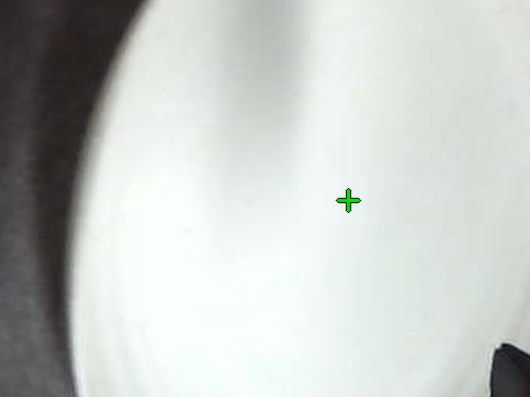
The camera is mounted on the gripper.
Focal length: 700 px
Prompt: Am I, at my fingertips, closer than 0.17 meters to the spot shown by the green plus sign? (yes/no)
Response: Yes

